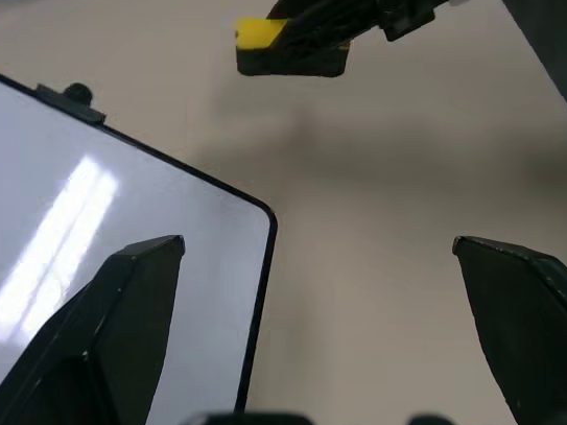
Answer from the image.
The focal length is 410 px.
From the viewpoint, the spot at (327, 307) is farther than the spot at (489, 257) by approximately 12.0 centimetres.
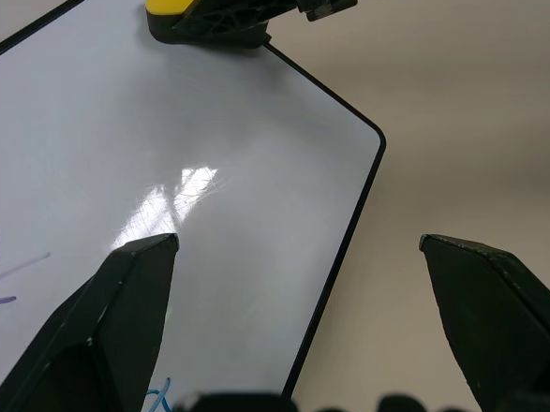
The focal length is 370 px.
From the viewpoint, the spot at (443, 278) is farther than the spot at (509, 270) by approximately 2.1 centimetres.
